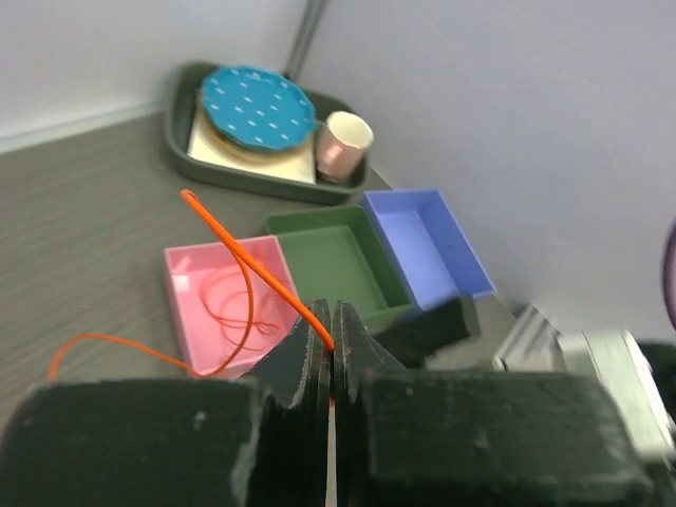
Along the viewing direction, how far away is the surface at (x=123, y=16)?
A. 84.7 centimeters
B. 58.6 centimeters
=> B
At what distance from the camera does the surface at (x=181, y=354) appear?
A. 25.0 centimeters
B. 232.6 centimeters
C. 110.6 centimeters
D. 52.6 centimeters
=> D
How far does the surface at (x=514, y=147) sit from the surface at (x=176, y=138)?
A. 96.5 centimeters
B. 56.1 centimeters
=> B
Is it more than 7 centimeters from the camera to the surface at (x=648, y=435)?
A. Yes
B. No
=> A
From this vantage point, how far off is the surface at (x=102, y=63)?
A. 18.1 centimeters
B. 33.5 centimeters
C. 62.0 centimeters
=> C
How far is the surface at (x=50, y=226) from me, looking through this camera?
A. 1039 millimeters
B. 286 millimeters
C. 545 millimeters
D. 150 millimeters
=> C
